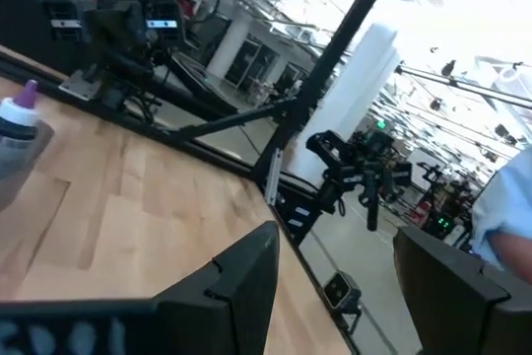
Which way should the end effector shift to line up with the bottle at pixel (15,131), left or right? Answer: left
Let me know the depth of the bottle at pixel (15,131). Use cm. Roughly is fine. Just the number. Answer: 28
